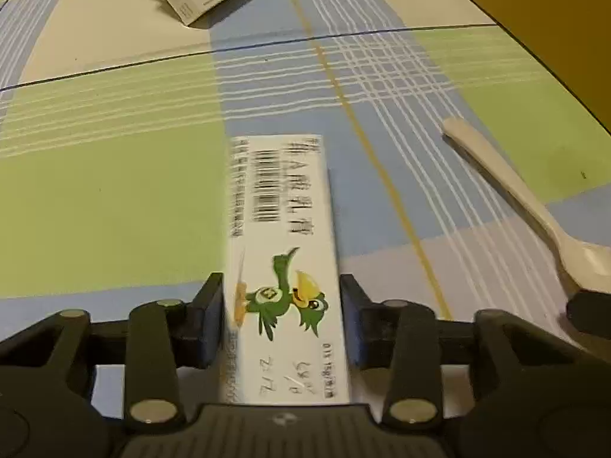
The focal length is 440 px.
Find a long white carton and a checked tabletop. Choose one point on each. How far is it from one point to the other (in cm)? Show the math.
Long white carton: pixel (281, 250), depth ≈ 14.9 cm
Checked tabletop: pixel (85, 179), depth ≈ 21.5 cm
Gap in the image plane ≈ 10.5 cm
Depth gap = 21.5 − 14.9 = 6.6 cm
Straight-line distance = √(gap in the image plane² + depth gap²) = √(10.5² + 6.6²) = 12.4 cm
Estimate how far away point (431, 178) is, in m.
0.21
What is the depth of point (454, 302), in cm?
16.8
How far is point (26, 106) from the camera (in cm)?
25.8
